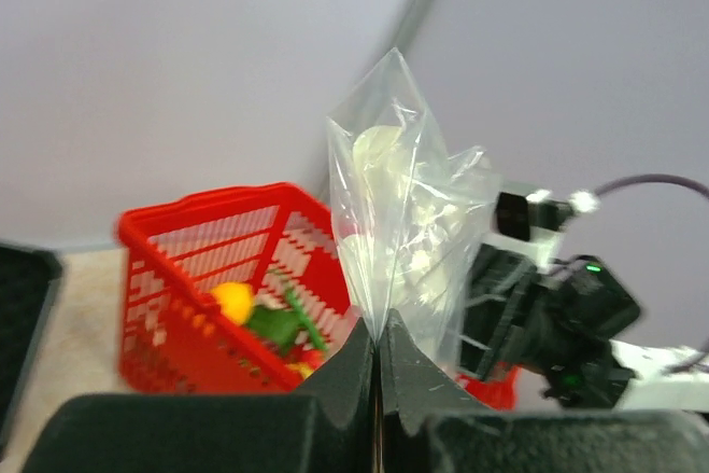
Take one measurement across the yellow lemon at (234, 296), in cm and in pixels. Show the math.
Real size ~ 6.1 cm
Opposite edges: (226, 283), (248, 319)
Apparent size = sqrt((248 - 226)**2 + (319 - 283)**2) = 42 px
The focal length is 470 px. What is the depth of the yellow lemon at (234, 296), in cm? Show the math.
Distance = focal length * real size / apparent size = 470 * 6.1 / 42 = 68.3 cm
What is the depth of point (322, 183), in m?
1.152
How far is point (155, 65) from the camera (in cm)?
67.0
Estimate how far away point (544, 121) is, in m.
0.855
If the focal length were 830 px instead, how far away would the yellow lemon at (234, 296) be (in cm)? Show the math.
Distance = focal length * real size / apparent size = 830 * 6.1 / 42 = 120.5 cm
